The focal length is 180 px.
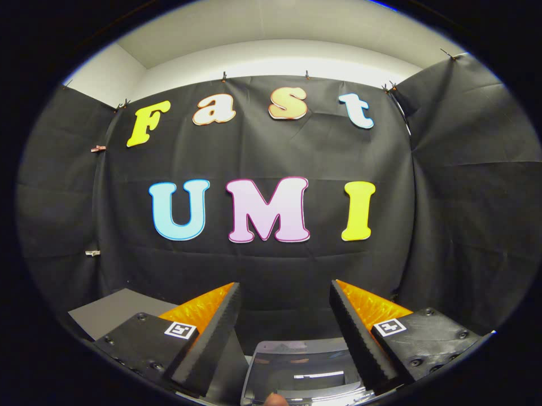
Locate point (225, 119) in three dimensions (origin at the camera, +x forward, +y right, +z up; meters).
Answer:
(0.789, -0.225, 0.459)

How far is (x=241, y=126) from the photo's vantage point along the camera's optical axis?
2.576ft

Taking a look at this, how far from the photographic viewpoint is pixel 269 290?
74.9 cm

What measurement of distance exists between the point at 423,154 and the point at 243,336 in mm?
1447

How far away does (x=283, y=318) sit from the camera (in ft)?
2.407

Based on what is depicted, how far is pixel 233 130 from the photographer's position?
0.787 m

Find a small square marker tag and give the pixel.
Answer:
[180, 330]

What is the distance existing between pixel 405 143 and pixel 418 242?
60.2cm

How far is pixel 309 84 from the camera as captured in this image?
78.9cm

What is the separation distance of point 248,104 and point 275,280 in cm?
96.3

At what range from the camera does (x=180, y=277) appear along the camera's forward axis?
77.0cm

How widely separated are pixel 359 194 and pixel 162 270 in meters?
1.051

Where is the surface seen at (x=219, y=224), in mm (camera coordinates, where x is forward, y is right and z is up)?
(775, -225, -103)

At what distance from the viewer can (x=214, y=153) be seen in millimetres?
786

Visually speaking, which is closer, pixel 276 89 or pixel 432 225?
pixel 432 225

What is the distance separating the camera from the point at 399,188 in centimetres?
73.8

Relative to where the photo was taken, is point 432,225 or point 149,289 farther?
point 149,289
